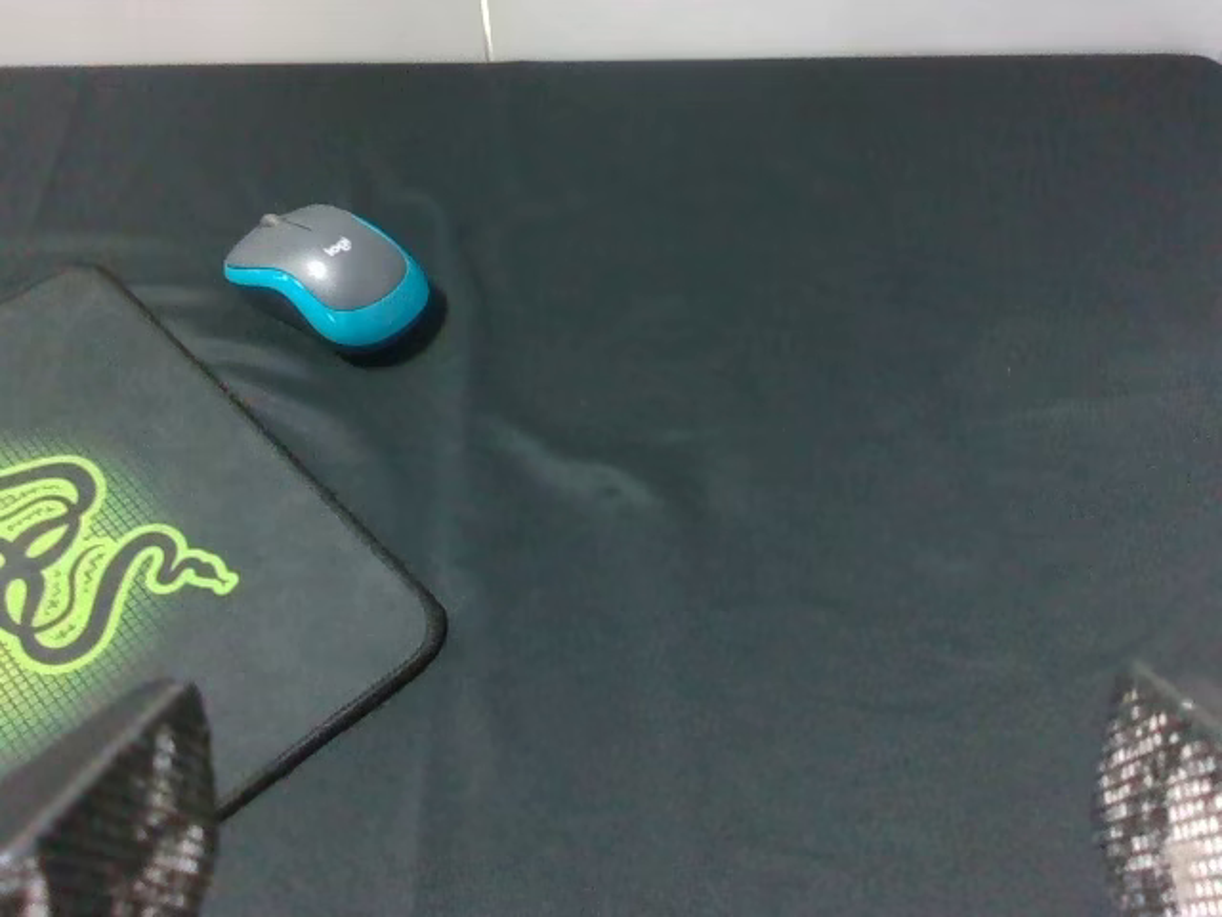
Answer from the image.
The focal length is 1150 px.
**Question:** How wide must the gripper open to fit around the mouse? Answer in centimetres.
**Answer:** 5.3 centimeters.

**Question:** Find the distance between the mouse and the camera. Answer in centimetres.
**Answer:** 46.5 centimeters.

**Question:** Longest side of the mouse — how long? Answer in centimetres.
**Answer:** 8.1 centimeters.

